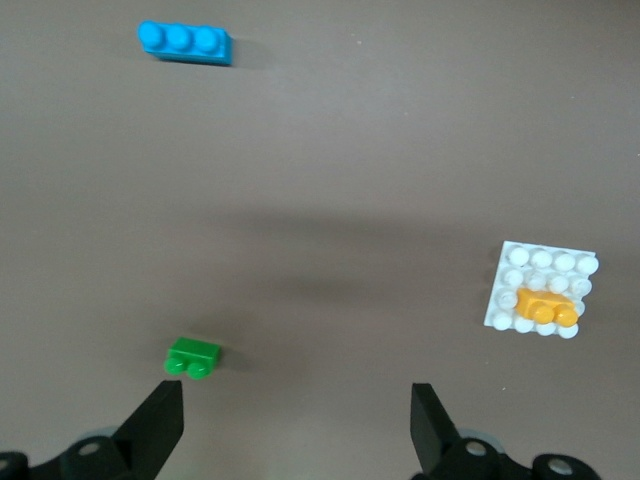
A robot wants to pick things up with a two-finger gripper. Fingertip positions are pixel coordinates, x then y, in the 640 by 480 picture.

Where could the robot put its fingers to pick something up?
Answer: [[188, 21], [188, 67]]

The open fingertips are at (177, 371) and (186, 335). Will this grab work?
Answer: Yes

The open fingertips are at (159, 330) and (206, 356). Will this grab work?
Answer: No

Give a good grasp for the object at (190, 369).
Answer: [[171, 339], [219, 363]]

